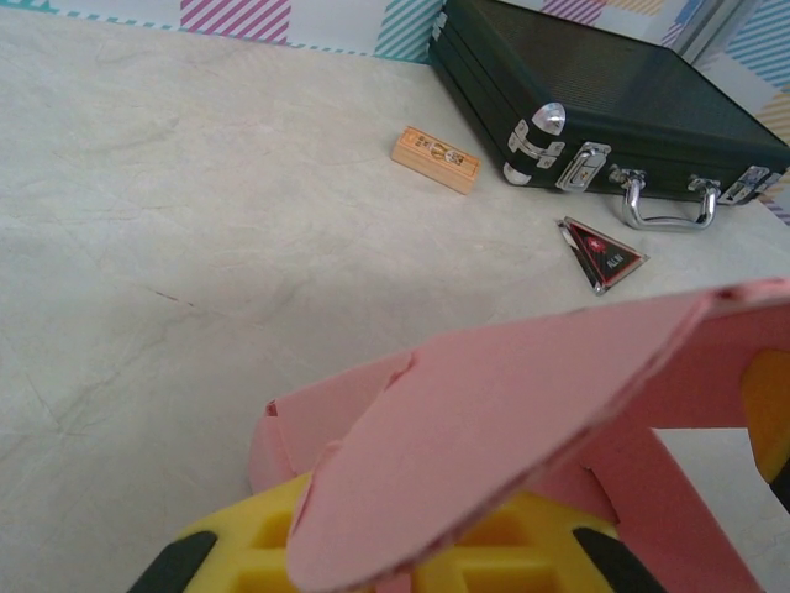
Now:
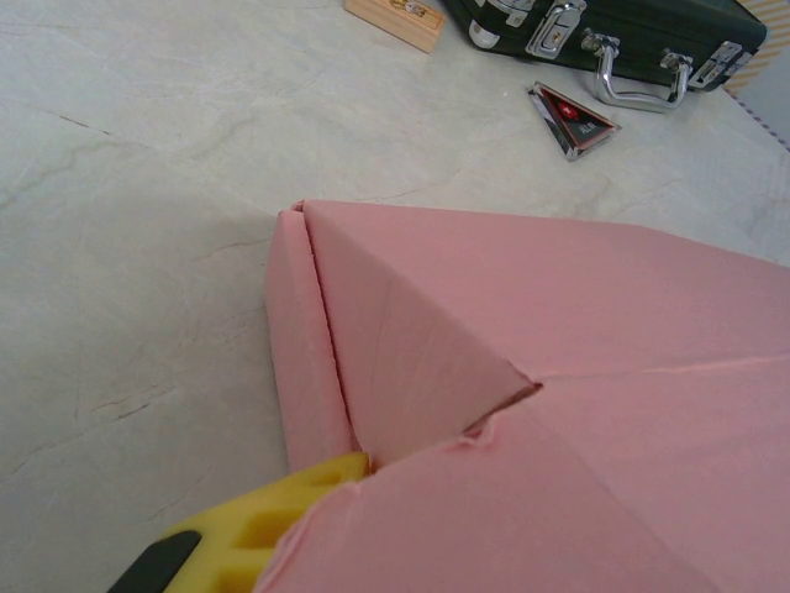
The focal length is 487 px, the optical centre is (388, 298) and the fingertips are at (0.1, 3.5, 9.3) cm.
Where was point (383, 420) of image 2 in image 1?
out of view
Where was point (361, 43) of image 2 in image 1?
[405, 192]
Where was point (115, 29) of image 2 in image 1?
[200, 204]
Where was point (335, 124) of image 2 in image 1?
[380, 277]
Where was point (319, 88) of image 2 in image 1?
[366, 241]
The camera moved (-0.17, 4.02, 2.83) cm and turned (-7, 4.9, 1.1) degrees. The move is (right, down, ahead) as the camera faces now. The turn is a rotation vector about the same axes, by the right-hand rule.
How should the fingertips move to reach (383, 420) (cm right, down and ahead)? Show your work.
In image 1: out of view, so can't triangulate
Depth ≈ 9.1 cm
Right of the camera = (x - centre x) · depth / focal length = (383 - 388) · 9.1 / 487 = -0.1 cm
Down from the camera = (y - centre y) · depth / focal length = (420 - 298) · 9.1 / 487 = 2.3 cm
From the fingertips = (right, down, depth) - fingertips = (-0.1, 2.3, 9.1) - (0.1, 3.5, 9.3) = (-0.2, -1.2, -0.2) cm
Between the fingers? maybe
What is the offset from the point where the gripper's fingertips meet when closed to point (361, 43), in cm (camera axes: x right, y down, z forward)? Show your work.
In image 1: (405, 192)
Lens distortion: small
Corrected for the turn = (405, 192) rotated by (7, -4.9, -1.1) degrees = (360, 128)
Disparity in y = 128 - 43 = 85 px
Pixels from centre = 128 - 298 = -170 px
Depth = (focal length · move down - pixels from centre · move ahead) / disparity = (487 · 4.02 - (-170) · 2.83) / 85 = (1957.74 - (-481.1)) / 85 = 2438.84 / 85 = 28.7 cm
Right of the camera = (x - centre x) · depth / focal length = (361 - 388) · 28.7 / 487 = -1.6 cm
Down from the camera = (y - centre y) · depth / focal length = (43 - 298) · 28.7 / 487 = -15.0 cm
From the fingertips = (right, down, depth) - fingertips = (-1.6, -15.0, 28.7) - (0.1, 3.5, 9.3) = (-1.7, -18.5, 19.4) cm
Between the fingers? no
